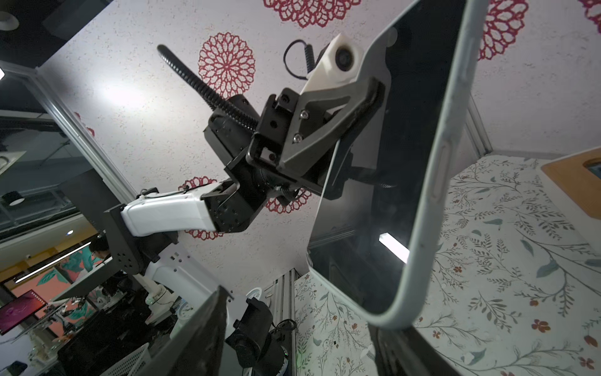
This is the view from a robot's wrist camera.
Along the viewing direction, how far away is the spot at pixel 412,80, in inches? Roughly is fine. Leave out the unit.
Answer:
4
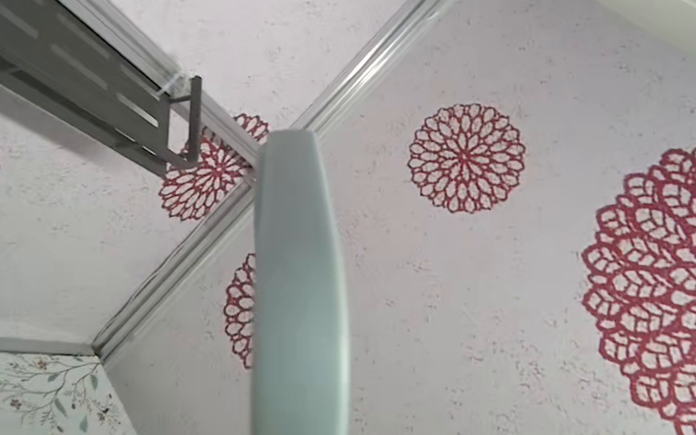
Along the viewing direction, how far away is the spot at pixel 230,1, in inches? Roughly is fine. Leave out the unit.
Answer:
24
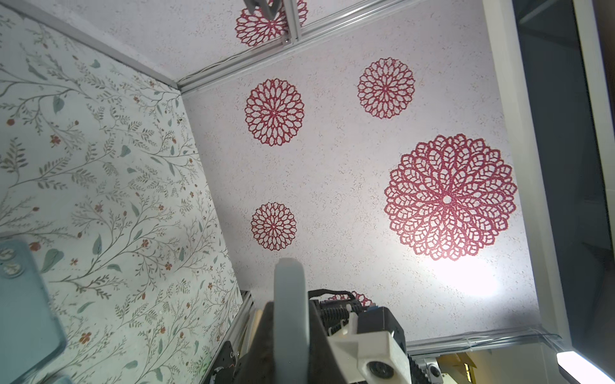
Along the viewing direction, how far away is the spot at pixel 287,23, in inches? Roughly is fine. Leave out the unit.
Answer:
25
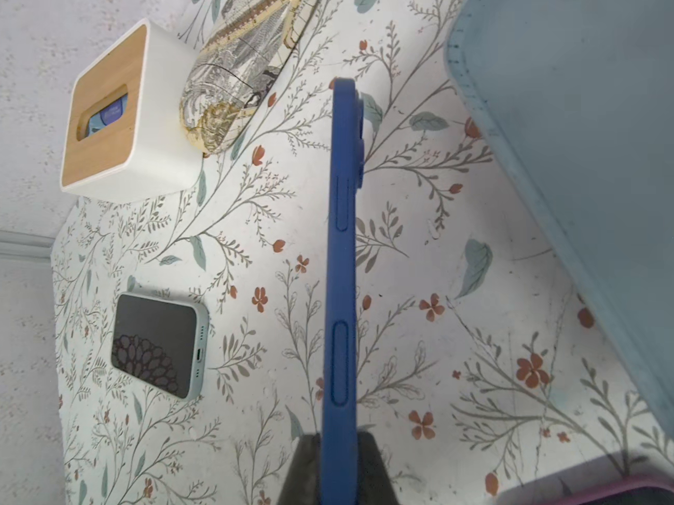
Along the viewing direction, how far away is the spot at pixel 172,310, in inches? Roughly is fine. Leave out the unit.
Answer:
12
